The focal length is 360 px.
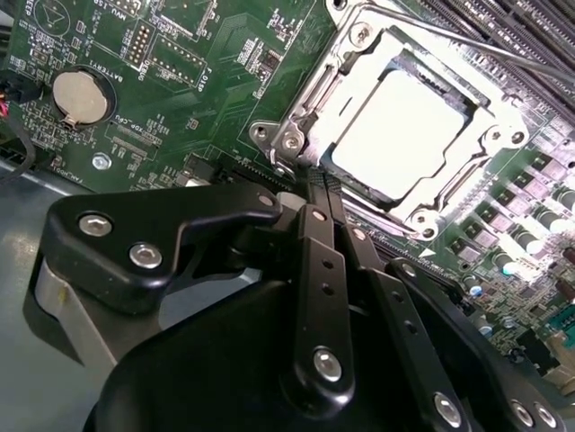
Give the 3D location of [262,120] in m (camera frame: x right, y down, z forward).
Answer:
(-0.009, -0.038, 0.146)

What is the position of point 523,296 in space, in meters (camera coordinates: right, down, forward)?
(0.131, 0.045, 0.195)

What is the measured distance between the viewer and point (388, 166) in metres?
0.148

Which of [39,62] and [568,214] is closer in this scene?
[39,62]

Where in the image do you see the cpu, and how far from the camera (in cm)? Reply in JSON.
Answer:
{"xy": [400, 135], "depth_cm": 14.1}

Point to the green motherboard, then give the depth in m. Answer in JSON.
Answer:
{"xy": [207, 81], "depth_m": 0.138}

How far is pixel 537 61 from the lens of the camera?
0.135 m

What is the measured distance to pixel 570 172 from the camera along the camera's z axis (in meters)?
0.159

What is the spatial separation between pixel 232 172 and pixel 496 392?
11.5 cm

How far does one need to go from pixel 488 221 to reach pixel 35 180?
202 millimetres

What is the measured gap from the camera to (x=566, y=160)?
156 millimetres

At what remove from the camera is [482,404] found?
0.078 meters

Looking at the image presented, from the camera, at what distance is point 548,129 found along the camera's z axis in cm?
14.9

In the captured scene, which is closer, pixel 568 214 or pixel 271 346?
pixel 271 346

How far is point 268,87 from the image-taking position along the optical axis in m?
0.140

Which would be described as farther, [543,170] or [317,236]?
[543,170]

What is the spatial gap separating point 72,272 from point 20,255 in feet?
0.340

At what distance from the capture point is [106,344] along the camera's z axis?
0.063 m

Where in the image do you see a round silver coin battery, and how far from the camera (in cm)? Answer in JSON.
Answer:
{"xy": [79, 95], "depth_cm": 13.4}

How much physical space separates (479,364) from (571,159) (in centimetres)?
12.4
